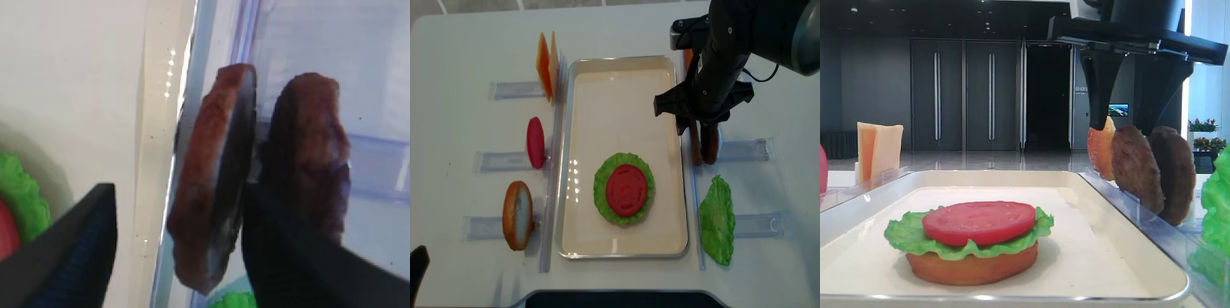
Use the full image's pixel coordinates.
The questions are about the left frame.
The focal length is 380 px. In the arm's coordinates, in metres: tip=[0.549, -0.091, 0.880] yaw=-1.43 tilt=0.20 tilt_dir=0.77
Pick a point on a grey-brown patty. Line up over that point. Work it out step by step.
Grey-brown patty: pixel (213, 181)
Where the gripper would land: (178, 207)
Error right in the image ≈ 0.010 m
Error up in the image ≈ 0.010 m
Image right, in the arm's axes = (cos(yaw), sin(yaw)) = (cos(-1.43), sin(-1.43)) = (0.140, -0.990)
Image up, in the arm's axes = (-sin(yaw), cos(yaw)) = (0.990, 0.140)
Move = error right × image right + error up × image up = 0.010 × (0.140, -0.990) + 0.010 × (0.990, 0.140) = (0.011, -0.009) m
New position = tip + move = (0.549, -0.091) + (0.011, -0.009) = (0.560, -0.100) m
Length of the move = √(0.011² + (-0.009)²) = 0.014 m
Lined up before the move (within 0.02 m)? 0.014 < 0.02, so yes
